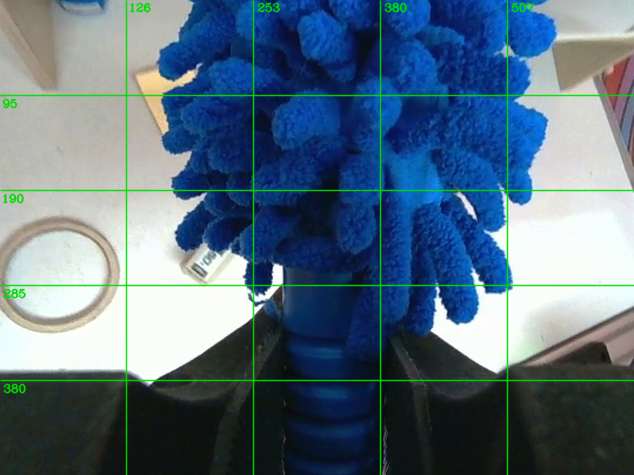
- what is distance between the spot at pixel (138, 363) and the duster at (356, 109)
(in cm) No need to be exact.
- The Euclidean distance from the spot at pixel (138, 363) to the duster at (356, 109) measures 38 centimeters.
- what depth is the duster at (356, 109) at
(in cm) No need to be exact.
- The camera's distance to the duster at (356, 109) comes out to 9 centimeters.
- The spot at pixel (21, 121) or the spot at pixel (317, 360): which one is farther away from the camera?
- Seen from the camera, of the spot at pixel (21, 121) and the spot at pixel (317, 360) the further one is the spot at pixel (21, 121).
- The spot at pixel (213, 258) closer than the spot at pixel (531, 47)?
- no
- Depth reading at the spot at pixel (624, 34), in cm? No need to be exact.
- The camera is separated from the spot at pixel (624, 34) by 42 centimeters.
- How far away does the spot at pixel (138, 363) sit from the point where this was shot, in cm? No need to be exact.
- From the look of it, the spot at pixel (138, 363) is 40 centimeters from the camera.
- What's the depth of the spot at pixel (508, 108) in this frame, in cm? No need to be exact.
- The camera sees the spot at pixel (508, 108) at a depth of 9 centimeters.
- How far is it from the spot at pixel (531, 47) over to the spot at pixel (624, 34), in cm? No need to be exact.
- The spot at pixel (531, 47) and the spot at pixel (624, 34) are 44 centimeters apart.
